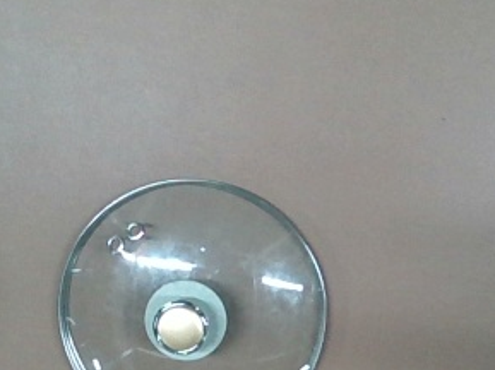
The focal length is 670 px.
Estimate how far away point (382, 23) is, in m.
0.555
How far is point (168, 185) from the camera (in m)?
0.582
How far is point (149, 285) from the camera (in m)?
0.594
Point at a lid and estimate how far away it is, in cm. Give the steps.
Pixel: (196, 295)
Edges: (59, 310), (326, 310)
Apparent size = 326 - 59 = 267 px
Real size ~ 24.1 cm
Depth = focal length * real size / apparent size = 670 * 24.1 / 267 = 60.5 cm
